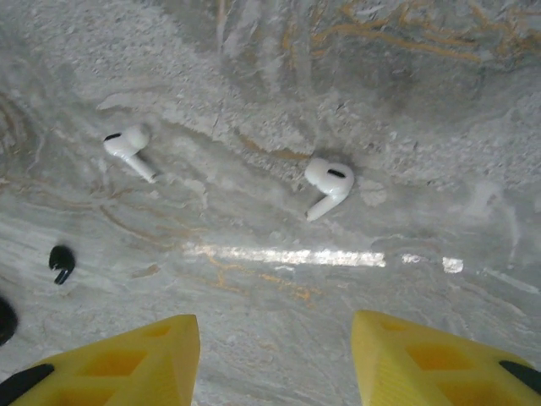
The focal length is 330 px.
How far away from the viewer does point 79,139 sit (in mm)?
191

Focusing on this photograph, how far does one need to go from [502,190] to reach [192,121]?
14.7cm

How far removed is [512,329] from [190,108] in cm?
19.3

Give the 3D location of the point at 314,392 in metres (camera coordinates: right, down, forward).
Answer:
(0.028, 0.121, 0.210)

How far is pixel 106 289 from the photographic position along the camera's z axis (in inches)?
9.01

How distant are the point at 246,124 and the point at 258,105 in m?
0.011

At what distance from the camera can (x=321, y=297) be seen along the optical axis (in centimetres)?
18.3

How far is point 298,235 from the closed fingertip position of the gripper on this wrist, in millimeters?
84

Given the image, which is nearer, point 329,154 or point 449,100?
point 449,100

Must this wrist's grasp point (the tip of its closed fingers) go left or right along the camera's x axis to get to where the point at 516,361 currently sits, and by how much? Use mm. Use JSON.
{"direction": "right", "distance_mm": 46}

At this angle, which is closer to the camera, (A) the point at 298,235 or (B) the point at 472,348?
(B) the point at 472,348

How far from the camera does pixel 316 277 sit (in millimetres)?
180

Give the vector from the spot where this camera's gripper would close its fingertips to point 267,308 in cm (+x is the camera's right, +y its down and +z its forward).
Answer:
(-0.3, 2.7, 10.3)

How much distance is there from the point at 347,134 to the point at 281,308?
10.7 centimetres

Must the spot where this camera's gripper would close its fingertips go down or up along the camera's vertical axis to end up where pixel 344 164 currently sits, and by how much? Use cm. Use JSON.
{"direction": "up", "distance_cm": 5.4}

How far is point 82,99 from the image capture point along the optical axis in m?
0.181

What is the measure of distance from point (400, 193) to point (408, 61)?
0.056m

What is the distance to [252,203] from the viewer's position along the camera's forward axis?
0.175 meters

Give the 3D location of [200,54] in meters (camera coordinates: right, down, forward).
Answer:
(-0.033, -0.070, 0.155)

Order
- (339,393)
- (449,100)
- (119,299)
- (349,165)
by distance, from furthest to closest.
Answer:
1. (119,299)
2. (339,393)
3. (349,165)
4. (449,100)

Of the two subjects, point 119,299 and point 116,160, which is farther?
point 119,299

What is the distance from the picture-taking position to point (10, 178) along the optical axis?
0.709 feet

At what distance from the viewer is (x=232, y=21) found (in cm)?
14.6

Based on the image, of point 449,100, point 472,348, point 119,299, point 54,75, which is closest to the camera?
point 472,348

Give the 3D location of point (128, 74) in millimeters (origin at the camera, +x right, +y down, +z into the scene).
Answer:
(-73, -66, 168)

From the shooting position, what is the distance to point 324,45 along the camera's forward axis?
13.9 centimetres

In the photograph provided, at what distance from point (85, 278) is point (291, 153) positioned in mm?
175
